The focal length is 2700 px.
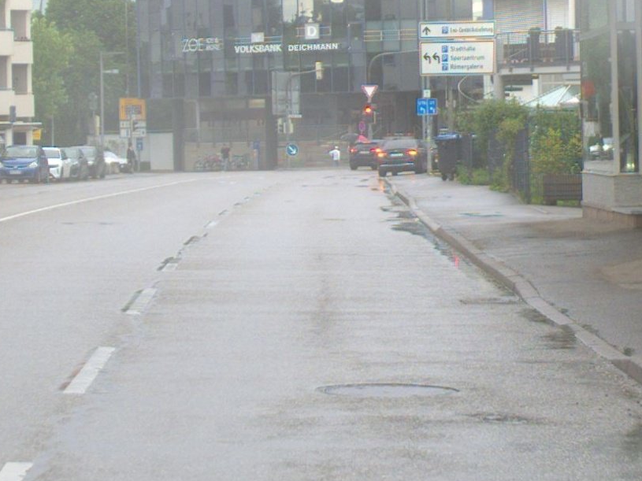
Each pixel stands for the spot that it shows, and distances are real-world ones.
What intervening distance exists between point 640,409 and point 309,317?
22.6 ft

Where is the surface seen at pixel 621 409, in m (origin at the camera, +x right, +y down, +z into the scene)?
(1.56, 0.87, 14.08)

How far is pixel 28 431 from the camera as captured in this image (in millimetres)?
13286

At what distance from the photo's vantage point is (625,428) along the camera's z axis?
43.5 feet

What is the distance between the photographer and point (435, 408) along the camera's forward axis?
14.2 meters

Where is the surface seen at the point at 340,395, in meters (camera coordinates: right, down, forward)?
(0.11, 0.86, 15.14)

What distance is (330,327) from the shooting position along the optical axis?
19.8 meters

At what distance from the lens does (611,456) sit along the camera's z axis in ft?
40.0

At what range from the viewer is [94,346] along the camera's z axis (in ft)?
59.2

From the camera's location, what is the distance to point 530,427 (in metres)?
13.5

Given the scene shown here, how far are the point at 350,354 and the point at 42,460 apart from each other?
552 centimetres

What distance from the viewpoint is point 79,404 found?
14679 millimetres

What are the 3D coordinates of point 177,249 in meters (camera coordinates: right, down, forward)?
(-1.67, 0.11, 31.40)

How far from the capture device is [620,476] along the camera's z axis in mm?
11497
